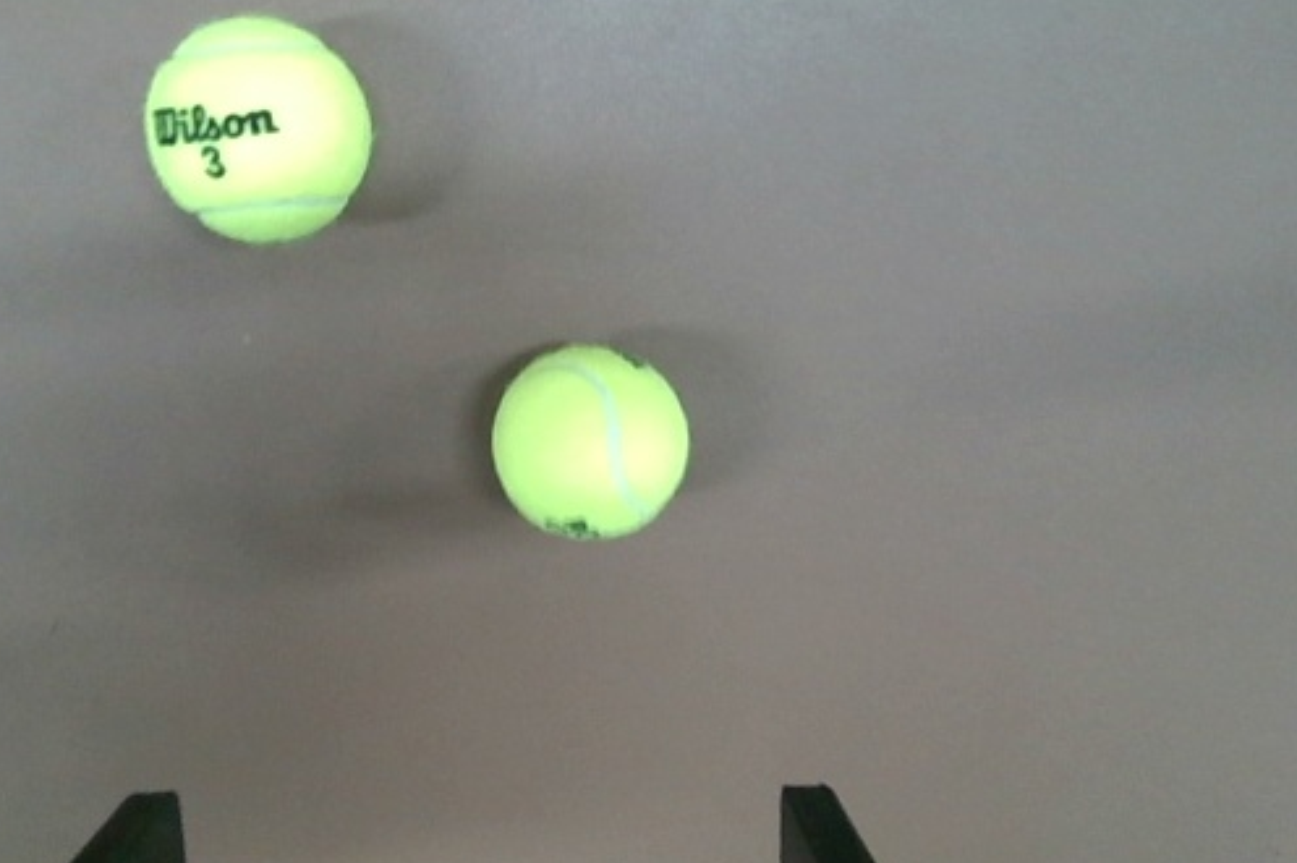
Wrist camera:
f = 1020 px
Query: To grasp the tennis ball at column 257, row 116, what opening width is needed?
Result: Roughly 6.5 centimetres
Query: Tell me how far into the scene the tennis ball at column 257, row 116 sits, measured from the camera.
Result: Roughly 28.9 centimetres
